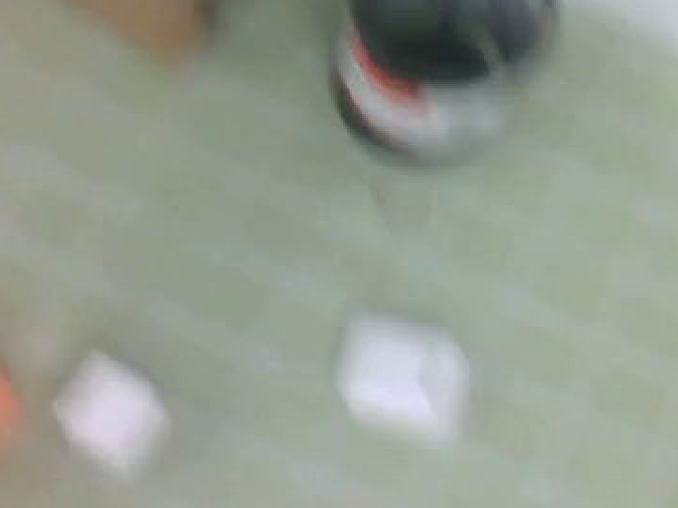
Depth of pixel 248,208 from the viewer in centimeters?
60.3 cm

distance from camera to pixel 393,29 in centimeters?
61.1 cm

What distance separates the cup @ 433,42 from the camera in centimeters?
61.4 cm

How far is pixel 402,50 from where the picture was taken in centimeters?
60.9 cm

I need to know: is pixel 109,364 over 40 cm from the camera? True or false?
true

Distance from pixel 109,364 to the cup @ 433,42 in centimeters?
24.0 cm

